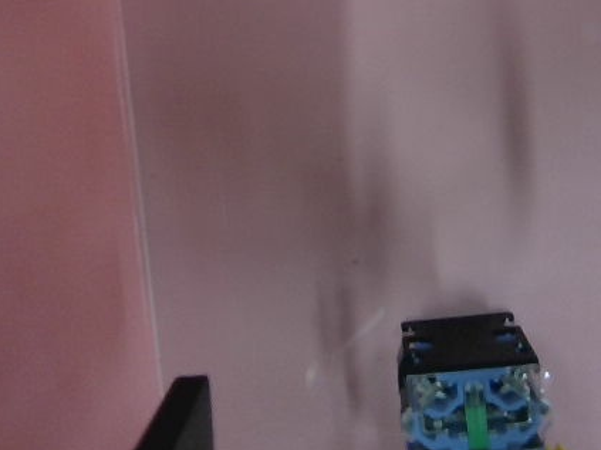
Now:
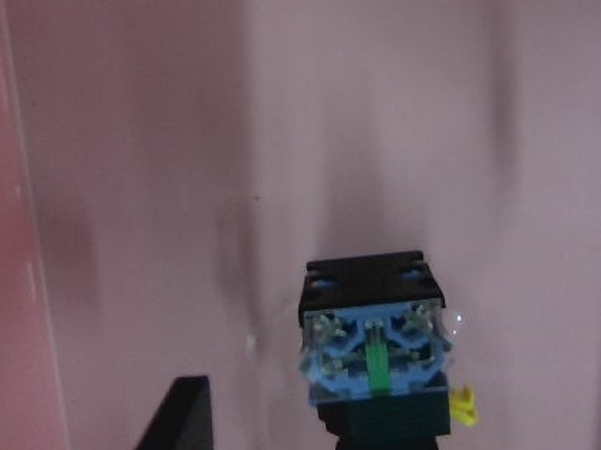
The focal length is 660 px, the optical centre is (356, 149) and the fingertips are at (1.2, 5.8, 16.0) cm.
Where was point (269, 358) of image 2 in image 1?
[364, 414]
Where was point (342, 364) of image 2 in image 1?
[443, 425]
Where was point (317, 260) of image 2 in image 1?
[411, 320]
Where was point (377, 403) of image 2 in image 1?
out of view
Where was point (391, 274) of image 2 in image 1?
[485, 337]
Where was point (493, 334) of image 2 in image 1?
[583, 393]
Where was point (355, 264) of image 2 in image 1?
[449, 326]
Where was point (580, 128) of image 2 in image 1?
out of view
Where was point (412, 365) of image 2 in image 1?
[510, 427]
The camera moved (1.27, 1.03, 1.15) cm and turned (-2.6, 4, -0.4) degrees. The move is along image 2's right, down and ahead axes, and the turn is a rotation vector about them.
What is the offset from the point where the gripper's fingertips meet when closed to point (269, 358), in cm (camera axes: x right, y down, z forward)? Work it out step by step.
Match in image 1: (364, 414)
Lens distortion: small
With the camera's turn undone = (364, 414) rotated by (2.6, -4, 0.4) degrees = (316, 380)
Disparity in x = 316 - 269 = 47 px
Pixels from centre = 316 - 356 = -40 px
Depth = (focal length * move right - pixels from centre * move ahead) / disparity = (660 * 1.27 - (-40) * 1.15) / 47 = (838.2 - (-46)) / 47 = 884.2 / 47 = 18.8 cm
Right of the camera = (x - centre x) * depth / focal length = (269 - 356) * 18.8 / 660 = -2.5 cm
Down from the camera = (y - centre y) * depth / focal length = (358 - 149) * 18.8 / 660 = 6.0 cm
From the fingertips = (right, down, depth) - fingertips = (-2.5, 6.0, 18.8) - (1.2, 5.8, 16.0) = (-3.7, 0.2, 2.8) cm
Between the fingers? no
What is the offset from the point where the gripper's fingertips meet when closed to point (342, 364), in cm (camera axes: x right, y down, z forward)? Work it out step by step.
Match in image 1: (443, 425)
Lens distortion: small
With the camera's turn undone = (443, 425) rotated by (2.6, -4, 0.4) degrees = (394, 389)
Disparity in x = 394 - 342 = 52 px
Pixels from centre = 394 - 356 = 38 px
Depth = (focal length * move right - pixels from centre * move ahead) / disparity = (660 * 1.27 - 38 * 1.15) / 52 = (838.2 - 43.7) / 52 = 794.5 / 52 = 15.3 cm
Right of the camera = (x - centre x) * depth / focal length = (342 - 356) * 15.3 / 660 = -0.3 cm
Down from the camera = (y - centre y) * depth / focal length = (364 - 149) * 15.3 / 660 = 5.0 cm
From the fingertips = (right, down, depth) - fingertips = (-0.3, 5.0, 15.3) - (1.2, 5.8, 16.0) = (-1.5, -0.8, -0.7) cm
Between the fingers? yes
